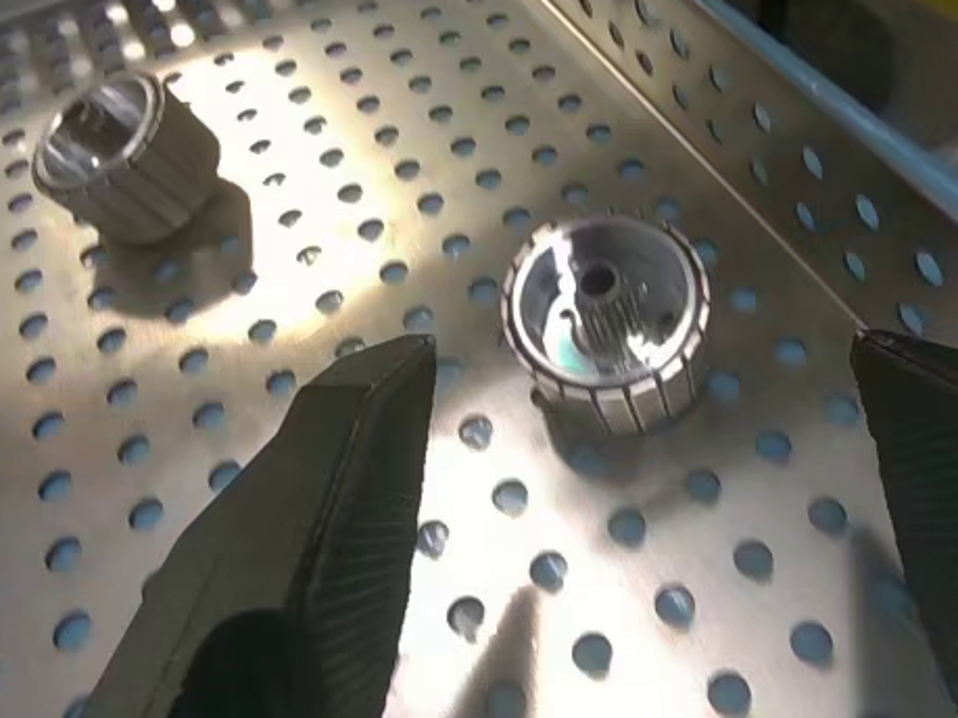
Query: What's the metal roller at x=126, y=159's width?
Result: About 3.9 cm.
